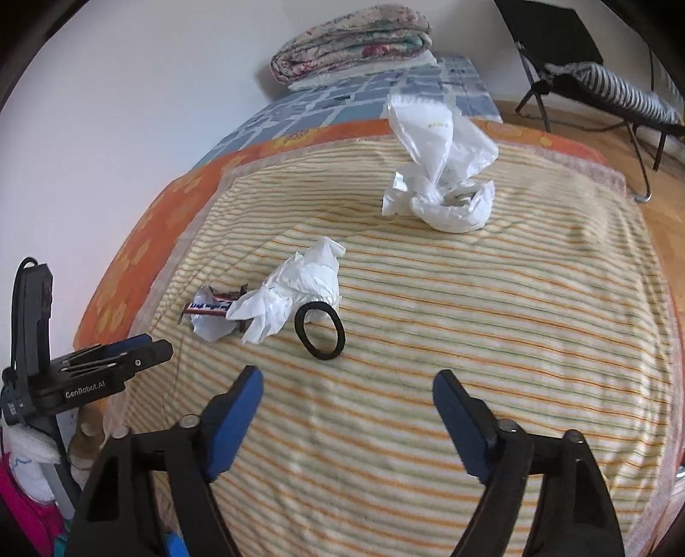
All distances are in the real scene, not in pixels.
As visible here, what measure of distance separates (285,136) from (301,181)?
0.286 metres

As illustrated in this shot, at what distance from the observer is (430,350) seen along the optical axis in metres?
0.165

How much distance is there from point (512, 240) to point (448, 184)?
73 millimetres

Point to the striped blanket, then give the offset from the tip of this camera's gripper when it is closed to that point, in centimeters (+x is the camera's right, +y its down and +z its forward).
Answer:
(492, 321), offset (10.1, -2.0, 3.1)

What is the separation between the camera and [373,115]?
0.486 metres

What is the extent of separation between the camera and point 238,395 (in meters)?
0.085

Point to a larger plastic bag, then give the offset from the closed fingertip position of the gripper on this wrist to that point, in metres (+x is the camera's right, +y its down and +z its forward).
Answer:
[441, 180], offset (0.074, -0.128, 0.052)

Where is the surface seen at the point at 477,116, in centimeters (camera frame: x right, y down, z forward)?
(25.5, -35.0, 37.1)

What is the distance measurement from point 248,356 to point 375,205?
7.23 inches

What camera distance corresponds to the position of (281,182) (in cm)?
32.7

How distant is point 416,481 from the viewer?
0.124m

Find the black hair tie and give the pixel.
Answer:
(320, 330)

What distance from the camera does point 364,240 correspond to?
230 mm

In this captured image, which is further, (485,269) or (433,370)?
(485,269)

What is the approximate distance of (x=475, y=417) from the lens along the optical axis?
7.0 centimetres

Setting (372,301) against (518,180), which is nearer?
(372,301)

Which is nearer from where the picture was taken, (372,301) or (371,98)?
(372,301)

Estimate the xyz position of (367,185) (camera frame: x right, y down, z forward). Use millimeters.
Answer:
(24, -124, 271)

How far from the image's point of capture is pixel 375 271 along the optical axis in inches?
8.21

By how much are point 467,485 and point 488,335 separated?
3.89 inches
